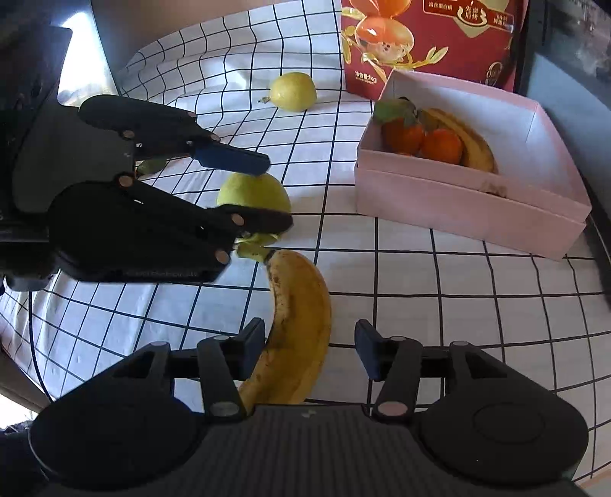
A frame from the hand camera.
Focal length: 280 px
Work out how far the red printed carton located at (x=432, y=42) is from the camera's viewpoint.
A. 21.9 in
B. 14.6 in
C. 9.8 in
C

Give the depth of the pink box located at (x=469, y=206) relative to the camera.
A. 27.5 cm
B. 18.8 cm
B

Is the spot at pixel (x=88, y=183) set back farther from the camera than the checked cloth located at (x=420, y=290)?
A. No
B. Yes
A

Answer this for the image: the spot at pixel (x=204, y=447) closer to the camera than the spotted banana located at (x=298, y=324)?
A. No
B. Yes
B

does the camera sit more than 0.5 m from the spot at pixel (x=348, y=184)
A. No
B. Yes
A

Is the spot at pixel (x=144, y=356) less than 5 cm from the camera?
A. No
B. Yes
A

